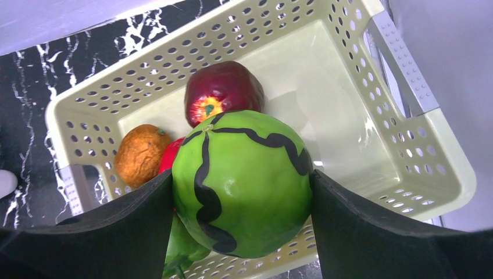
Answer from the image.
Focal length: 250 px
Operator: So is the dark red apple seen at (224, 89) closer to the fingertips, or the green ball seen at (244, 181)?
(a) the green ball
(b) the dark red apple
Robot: a
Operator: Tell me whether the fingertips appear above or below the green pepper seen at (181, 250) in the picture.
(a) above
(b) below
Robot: a
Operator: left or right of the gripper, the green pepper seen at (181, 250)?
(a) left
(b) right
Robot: a
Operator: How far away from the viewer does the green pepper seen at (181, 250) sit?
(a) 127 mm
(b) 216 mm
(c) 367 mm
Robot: b
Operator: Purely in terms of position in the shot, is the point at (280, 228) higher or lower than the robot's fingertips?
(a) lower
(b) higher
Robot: a
